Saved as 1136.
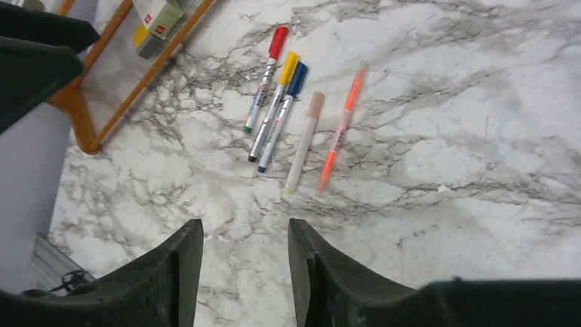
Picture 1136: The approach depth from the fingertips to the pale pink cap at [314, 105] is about 0.234 m.
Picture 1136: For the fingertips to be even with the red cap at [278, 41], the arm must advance 0.323 m.
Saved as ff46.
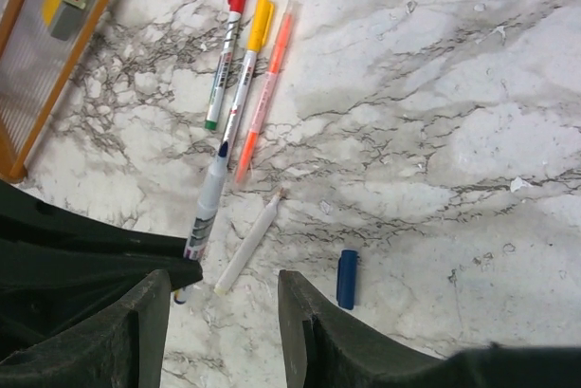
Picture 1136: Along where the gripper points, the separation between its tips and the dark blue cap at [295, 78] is 0.268 m.
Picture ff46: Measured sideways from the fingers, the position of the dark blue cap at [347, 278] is 0.081 m to the right.
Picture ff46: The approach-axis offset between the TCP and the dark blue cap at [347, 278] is 0.077 m.
